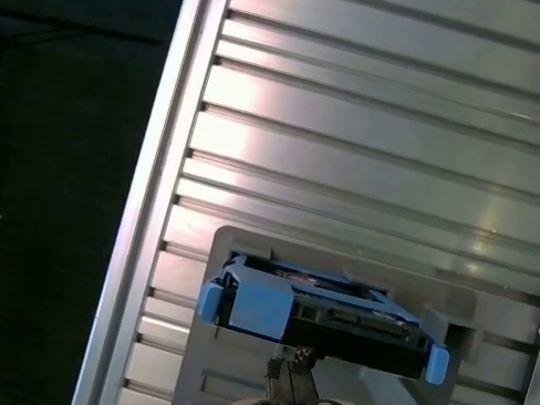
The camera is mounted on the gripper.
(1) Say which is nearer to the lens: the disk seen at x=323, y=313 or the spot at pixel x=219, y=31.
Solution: the disk seen at x=323, y=313
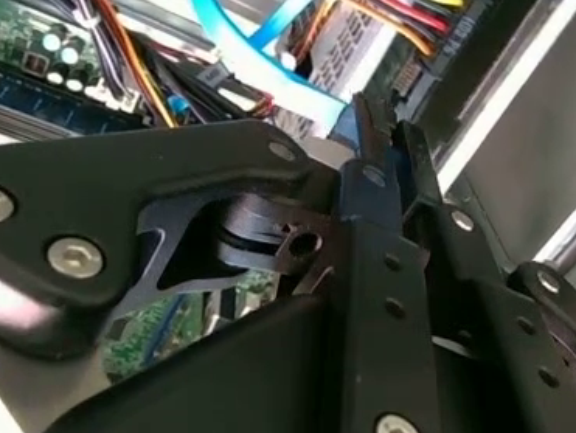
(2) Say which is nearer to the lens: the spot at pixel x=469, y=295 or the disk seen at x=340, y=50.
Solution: the spot at pixel x=469, y=295
